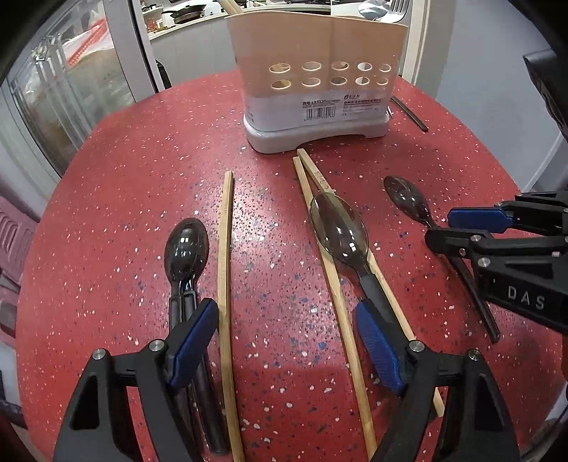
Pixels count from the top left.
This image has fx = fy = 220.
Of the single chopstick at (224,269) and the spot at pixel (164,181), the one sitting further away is the spot at pixel (164,181).
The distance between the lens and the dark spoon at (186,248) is 5.7 inches.
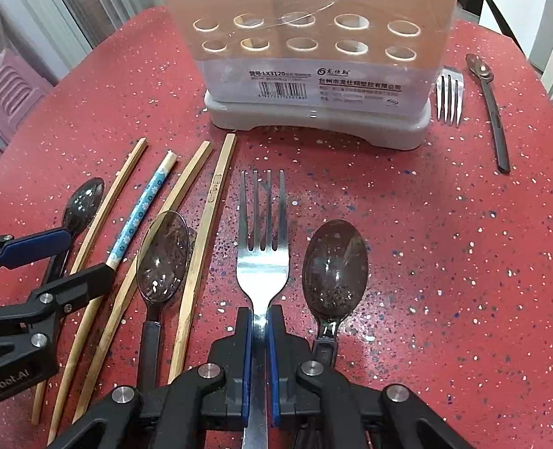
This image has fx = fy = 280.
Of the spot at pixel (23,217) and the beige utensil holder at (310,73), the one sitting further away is the spot at pixel (23,217).
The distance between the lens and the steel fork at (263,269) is 5.4 inches.
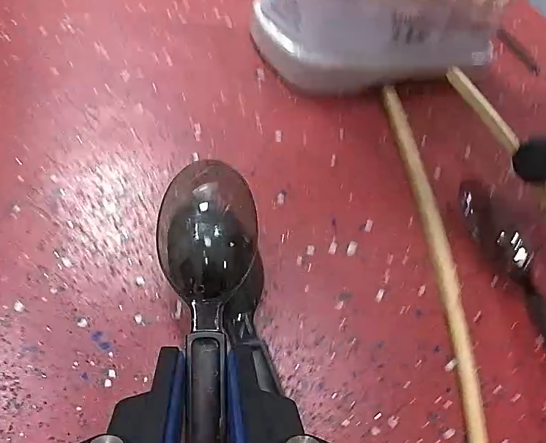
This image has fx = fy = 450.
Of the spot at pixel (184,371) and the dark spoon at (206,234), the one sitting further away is the dark spoon at (206,234).
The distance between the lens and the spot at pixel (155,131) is 7.6 inches.
